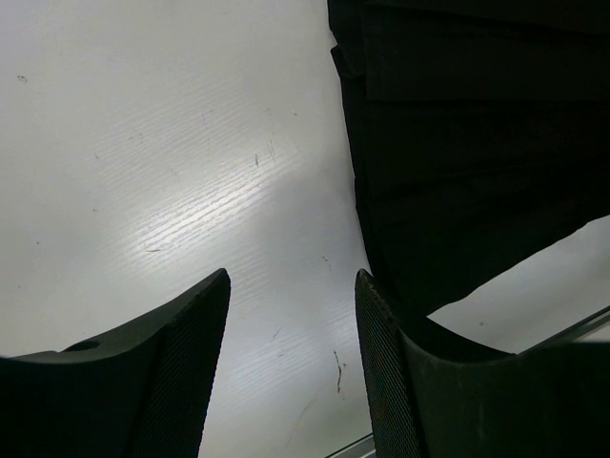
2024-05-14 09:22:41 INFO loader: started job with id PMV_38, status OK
So how far is the point at (542, 133) from the table near (143, 144) (inches)? Answer in a sentence.
The actual distance between the point at (542, 133) and the table near (143, 144) is close to 13.0 inches.
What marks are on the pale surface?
Small dark scuffs and specks
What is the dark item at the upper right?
Cloth
what is distance of the table near (143, 144) to the camera
Give it in inches. Answer in a sentence.
Seen from the camera, the table near (143, 144) lies at a depth of 12.0 inches.
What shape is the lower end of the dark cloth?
It narrows to a rounded point.
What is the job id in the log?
The job id is PMV_38.
how far between the point at (206, 406) and the clothing near (457, 144)
Give it in inches. Answer in a sentence.
The real-world distance between the point at (206, 406) and the clothing near (457, 144) is approximately 10.8 inches.
Is the point at (400, 102) less than 20 inches away from where the picture was taken? Return a boolean.
true
